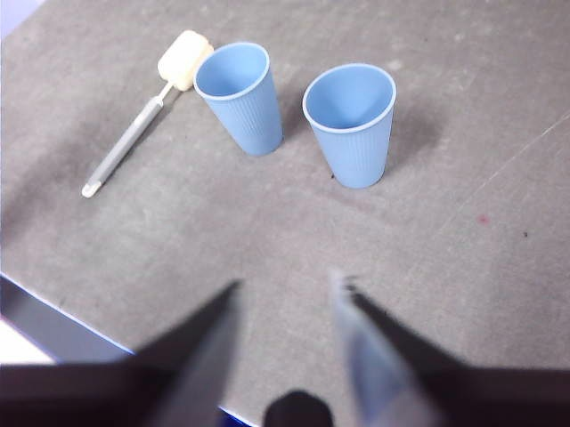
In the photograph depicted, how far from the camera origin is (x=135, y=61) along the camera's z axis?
648 mm

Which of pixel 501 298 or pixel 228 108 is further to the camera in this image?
pixel 228 108

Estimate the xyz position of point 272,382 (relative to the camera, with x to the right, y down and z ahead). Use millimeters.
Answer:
(-18, 150, 355)

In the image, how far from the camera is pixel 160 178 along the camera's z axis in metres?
0.509

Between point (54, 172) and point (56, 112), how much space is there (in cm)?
12.6

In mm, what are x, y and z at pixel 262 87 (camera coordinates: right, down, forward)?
(-30, -125, 402)

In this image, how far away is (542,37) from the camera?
47.5 centimetres

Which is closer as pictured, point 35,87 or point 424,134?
point 424,134

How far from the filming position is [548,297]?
1.100 feet

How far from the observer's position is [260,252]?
0.422 m

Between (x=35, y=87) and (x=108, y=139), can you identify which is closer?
(x=108, y=139)

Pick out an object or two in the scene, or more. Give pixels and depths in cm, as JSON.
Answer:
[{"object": "brush", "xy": [143, 116], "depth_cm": 54.6}]

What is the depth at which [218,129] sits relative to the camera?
52.8cm

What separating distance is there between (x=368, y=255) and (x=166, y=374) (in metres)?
0.339

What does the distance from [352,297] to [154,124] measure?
51.2 centimetres

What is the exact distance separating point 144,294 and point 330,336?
0.205 metres

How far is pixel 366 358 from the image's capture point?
0.321 feet

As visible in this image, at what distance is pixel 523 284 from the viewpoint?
34.5 cm
